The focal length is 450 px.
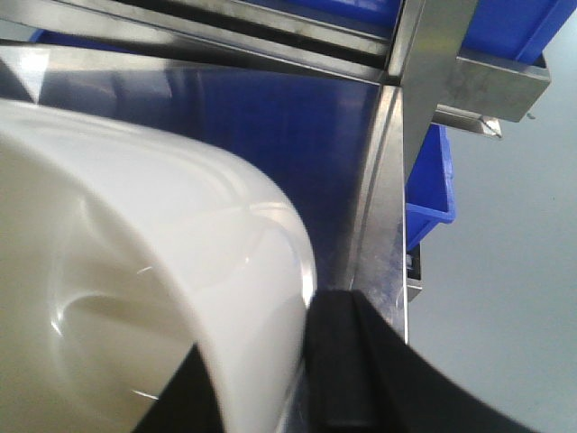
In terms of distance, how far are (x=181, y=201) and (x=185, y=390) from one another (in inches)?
1.33

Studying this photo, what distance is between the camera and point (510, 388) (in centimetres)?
97.1

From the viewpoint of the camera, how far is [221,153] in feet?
0.456

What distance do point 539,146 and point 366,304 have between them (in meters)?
1.531

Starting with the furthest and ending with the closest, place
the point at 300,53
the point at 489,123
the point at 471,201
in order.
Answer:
1. the point at 471,201
2. the point at 489,123
3. the point at 300,53

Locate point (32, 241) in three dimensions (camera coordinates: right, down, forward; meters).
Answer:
(-0.091, 0.013, 0.161)

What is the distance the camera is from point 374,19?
1.633ft

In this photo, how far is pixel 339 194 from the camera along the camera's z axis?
36.4 cm

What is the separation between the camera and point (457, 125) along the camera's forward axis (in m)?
0.609

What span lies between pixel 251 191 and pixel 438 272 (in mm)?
1075

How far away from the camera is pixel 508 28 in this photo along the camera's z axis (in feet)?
1.675

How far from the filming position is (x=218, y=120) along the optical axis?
419 millimetres

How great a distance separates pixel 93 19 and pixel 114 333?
0.440 meters

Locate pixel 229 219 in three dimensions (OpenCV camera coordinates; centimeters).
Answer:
(-1.3, 0.3, 9.4)

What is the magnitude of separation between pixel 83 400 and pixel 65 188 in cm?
7.6

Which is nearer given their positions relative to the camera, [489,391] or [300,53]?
[300,53]

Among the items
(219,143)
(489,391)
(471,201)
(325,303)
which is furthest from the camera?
(471,201)

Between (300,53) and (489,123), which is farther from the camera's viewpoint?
(489,123)

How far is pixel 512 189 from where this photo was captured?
126.9 centimetres

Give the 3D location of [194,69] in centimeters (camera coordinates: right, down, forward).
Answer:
(-9.7, -13.8, 46.1)

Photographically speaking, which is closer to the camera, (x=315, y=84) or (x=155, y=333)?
(x=155, y=333)

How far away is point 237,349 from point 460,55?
0.530 metres

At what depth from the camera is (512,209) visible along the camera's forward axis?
48.24 inches
